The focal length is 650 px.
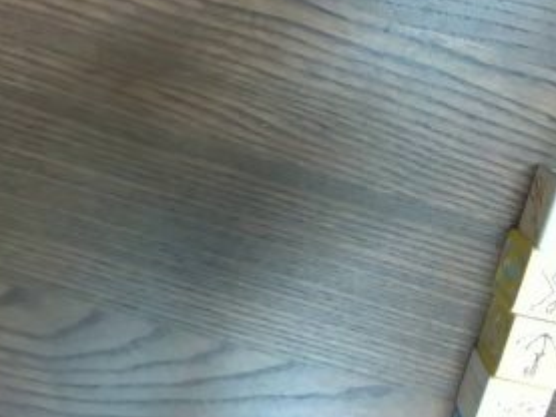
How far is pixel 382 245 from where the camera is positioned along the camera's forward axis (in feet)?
0.97

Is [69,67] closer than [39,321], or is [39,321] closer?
[69,67]

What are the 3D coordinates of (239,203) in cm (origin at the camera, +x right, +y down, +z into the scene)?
(-1.7, -0.3, 29.4)

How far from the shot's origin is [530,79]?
27.4 centimetres

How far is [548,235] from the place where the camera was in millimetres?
263

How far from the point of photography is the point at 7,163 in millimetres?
291

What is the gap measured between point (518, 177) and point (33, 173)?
216 millimetres

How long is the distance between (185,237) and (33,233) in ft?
0.23

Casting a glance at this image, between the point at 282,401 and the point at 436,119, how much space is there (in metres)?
0.15

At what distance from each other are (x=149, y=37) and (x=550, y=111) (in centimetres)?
17.6

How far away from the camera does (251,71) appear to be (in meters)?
0.28

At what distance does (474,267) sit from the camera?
0.30 meters

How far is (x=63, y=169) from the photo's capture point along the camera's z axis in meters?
0.29

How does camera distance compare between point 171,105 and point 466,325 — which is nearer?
point 171,105

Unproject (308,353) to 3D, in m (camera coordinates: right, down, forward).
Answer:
(0.015, 0.069, 0.314)

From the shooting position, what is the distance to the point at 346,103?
0.28 m

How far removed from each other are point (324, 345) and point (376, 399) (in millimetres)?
39

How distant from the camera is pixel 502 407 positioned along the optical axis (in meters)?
0.28

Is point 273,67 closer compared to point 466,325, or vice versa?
point 273,67

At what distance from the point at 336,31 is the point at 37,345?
7.92 inches

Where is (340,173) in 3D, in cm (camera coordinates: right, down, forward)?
(2.8, -1.6, 28.8)
